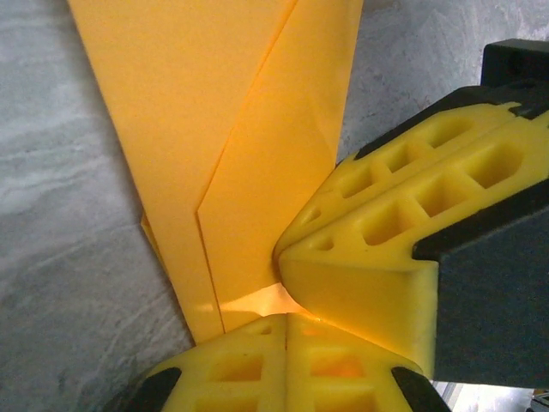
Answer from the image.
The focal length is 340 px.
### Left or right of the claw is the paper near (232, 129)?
To reach the paper near (232, 129), the hand has to go left.

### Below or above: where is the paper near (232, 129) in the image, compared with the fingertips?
In the image, the paper near (232, 129) is above the fingertips.

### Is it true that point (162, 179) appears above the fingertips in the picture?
Yes.

